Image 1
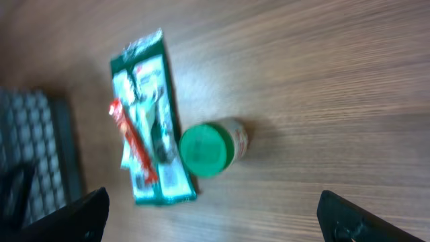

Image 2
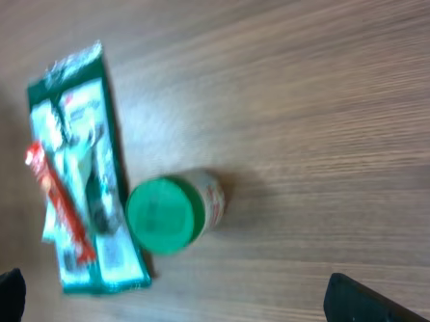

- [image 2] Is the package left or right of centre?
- Left
